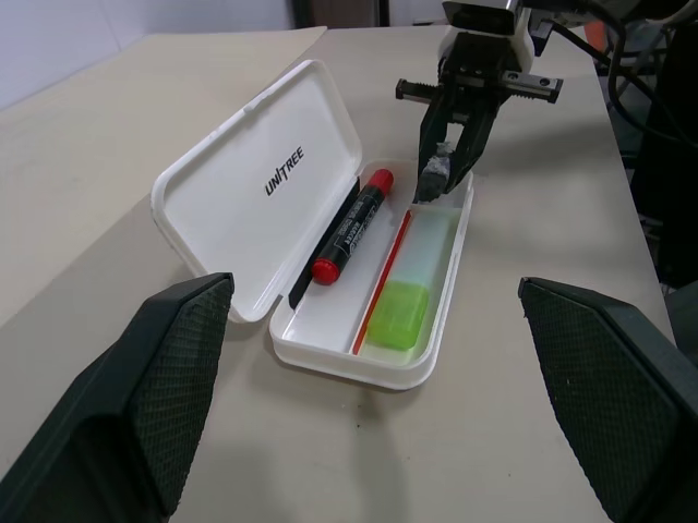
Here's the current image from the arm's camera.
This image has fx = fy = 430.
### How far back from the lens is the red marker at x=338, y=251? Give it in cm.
26.3 centimetres

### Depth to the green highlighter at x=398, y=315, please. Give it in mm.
229 millimetres

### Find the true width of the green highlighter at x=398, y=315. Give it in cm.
2.7 centimetres

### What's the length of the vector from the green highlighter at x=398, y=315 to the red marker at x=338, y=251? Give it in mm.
59 millimetres

